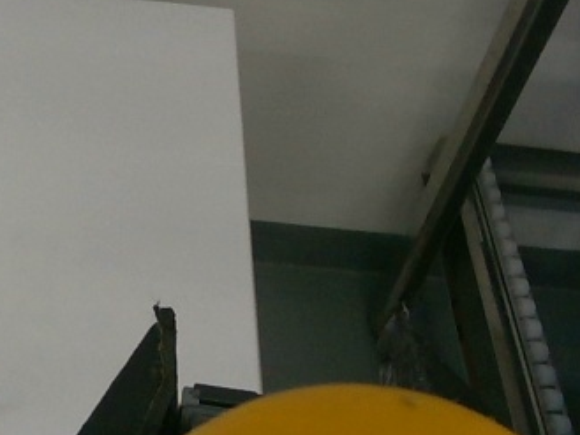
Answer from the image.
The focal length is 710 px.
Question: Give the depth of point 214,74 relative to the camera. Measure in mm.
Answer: Point 214,74 sits about 611 millimeters away.

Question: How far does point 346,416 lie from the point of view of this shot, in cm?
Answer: That's 7.2 centimeters.

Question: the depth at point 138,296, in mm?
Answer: That's 425 millimeters.

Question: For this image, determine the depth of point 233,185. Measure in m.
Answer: Maybe 0.514 meters.

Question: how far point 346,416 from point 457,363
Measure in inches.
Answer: 48.5 inches

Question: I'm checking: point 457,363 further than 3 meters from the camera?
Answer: No

